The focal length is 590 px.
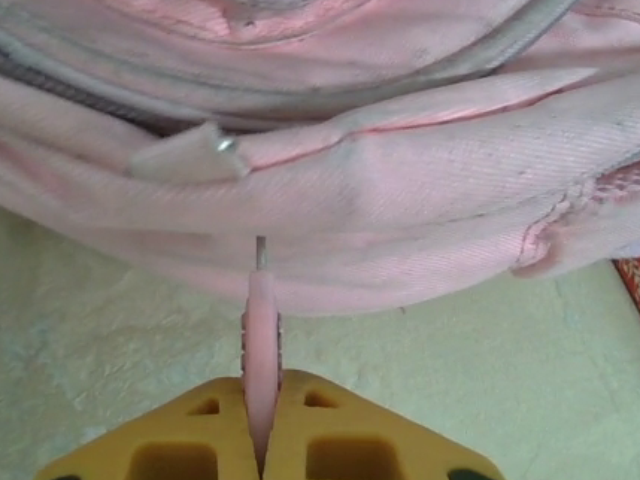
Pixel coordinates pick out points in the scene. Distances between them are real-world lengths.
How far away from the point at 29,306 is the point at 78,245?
0.073 ft

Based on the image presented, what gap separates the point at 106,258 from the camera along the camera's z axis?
0.171m

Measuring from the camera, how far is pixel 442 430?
0.695ft

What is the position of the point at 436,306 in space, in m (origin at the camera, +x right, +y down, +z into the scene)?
(0.042, 0.024, 0.223)

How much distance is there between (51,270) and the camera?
16.3 cm

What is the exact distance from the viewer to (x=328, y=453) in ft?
0.246

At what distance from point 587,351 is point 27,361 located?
210 mm

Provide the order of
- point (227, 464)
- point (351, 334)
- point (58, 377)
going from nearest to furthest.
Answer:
point (227, 464), point (58, 377), point (351, 334)

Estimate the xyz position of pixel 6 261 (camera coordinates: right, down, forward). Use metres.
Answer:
(-0.089, 0.006, 0.158)

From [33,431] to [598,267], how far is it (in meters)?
0.230

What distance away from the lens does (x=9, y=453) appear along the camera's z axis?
15.0 cm

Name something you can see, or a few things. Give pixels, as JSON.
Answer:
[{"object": "grey zip track", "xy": [6, 70]}]

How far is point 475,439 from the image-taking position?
0.217 metres

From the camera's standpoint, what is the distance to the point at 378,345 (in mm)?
208

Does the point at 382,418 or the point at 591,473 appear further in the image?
the point at 591,473

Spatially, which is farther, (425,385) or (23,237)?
(425,385)

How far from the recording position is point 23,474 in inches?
5.90

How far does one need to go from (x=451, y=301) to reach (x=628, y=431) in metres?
0.093
